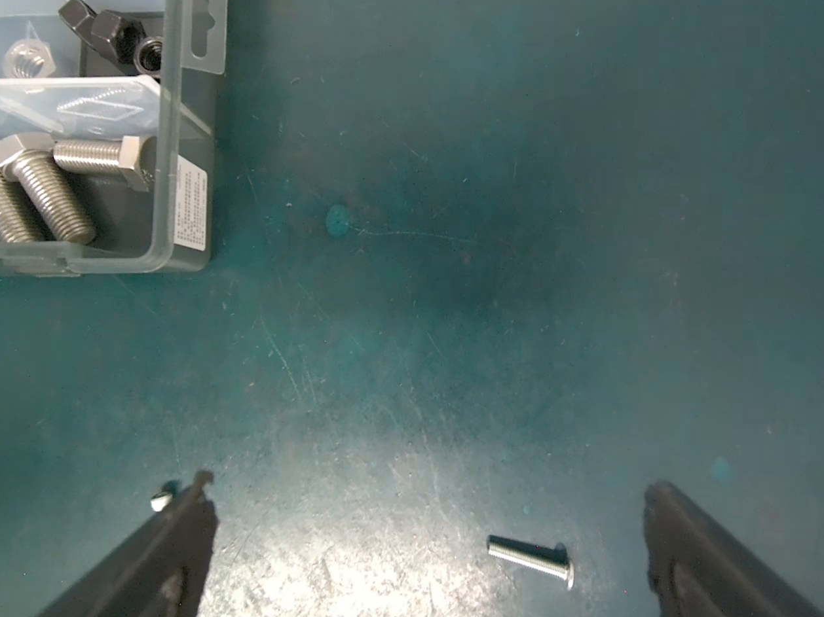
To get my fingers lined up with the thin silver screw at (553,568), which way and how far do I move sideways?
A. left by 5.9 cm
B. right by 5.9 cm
B
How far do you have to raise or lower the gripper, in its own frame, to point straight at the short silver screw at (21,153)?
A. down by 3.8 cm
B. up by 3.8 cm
B
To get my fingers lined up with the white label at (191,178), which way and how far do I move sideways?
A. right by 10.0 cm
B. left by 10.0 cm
B
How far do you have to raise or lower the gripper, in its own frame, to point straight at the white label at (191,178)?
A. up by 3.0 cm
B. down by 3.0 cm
A
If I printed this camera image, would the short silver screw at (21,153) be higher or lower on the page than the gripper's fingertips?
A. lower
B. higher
B
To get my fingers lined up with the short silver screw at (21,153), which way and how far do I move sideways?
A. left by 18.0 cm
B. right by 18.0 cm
A
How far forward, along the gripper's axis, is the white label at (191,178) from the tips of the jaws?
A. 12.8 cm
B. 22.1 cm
A
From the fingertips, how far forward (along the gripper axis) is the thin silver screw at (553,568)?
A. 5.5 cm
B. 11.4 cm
A
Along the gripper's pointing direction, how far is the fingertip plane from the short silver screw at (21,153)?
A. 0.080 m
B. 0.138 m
B
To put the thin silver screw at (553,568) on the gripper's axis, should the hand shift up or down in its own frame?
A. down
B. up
A
